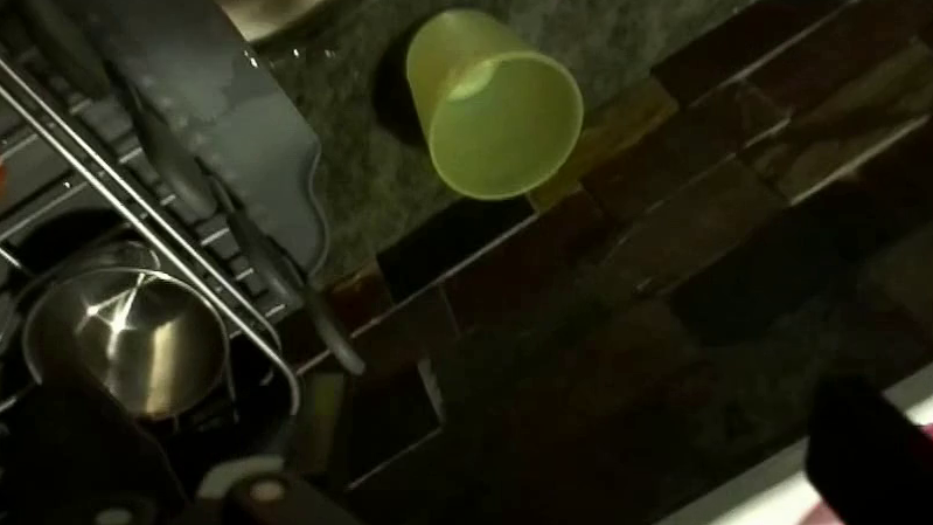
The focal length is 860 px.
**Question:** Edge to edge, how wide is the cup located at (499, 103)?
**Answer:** approx. 7.4 centimetres

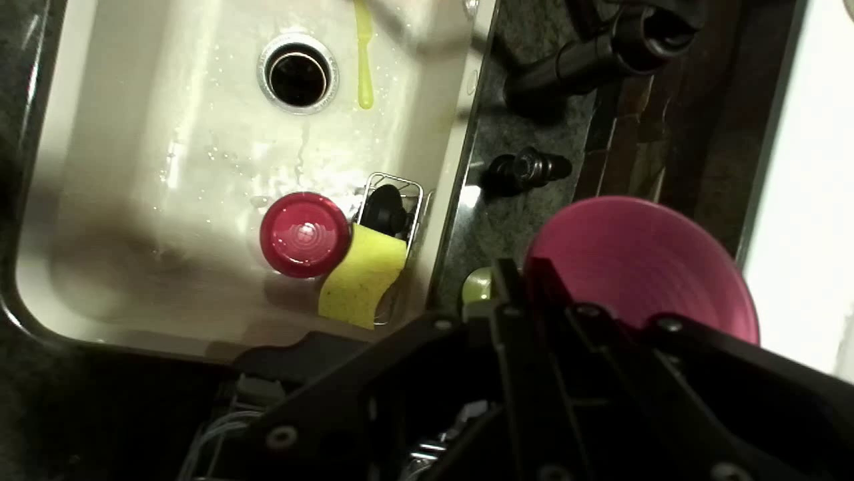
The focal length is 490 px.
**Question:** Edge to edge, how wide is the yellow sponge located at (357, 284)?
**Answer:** approx. 6.5 centimetres

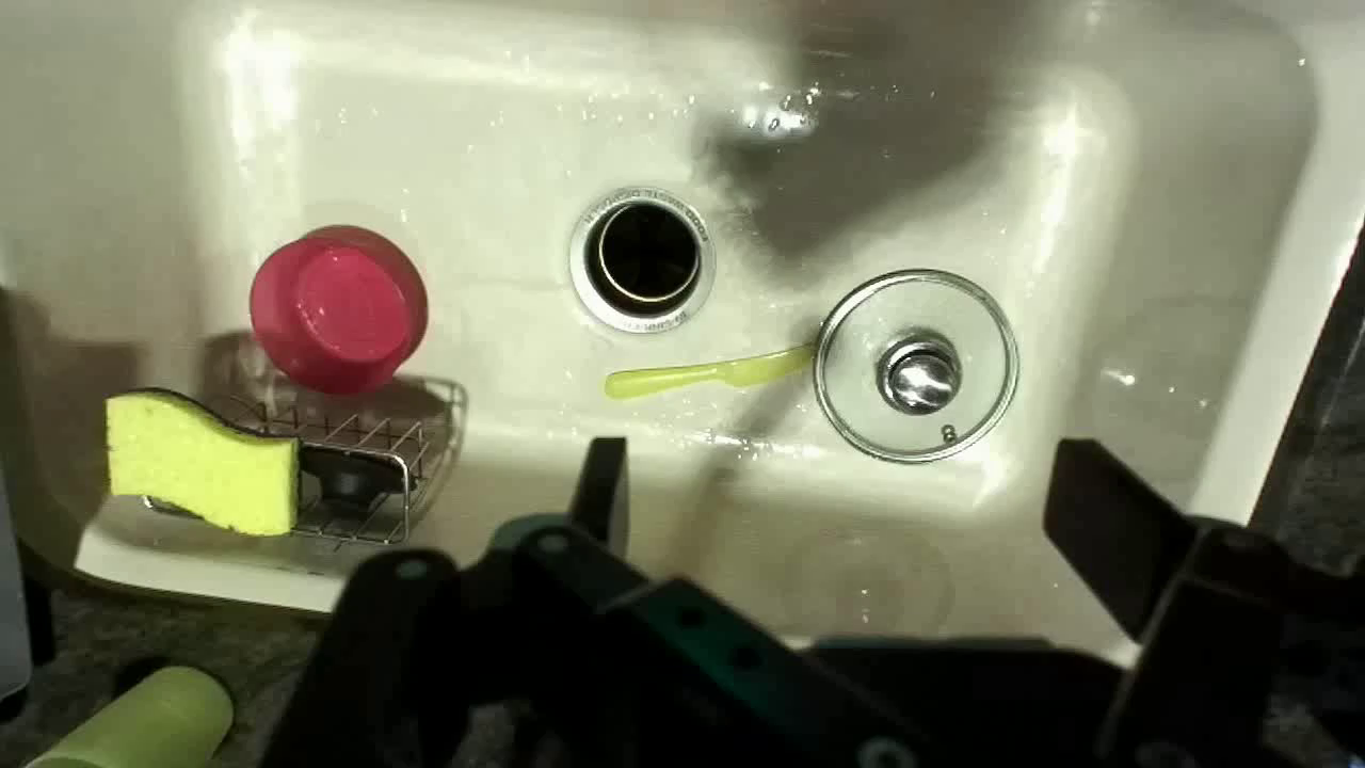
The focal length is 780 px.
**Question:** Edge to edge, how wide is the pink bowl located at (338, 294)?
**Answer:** approx. 12.2 centimetres

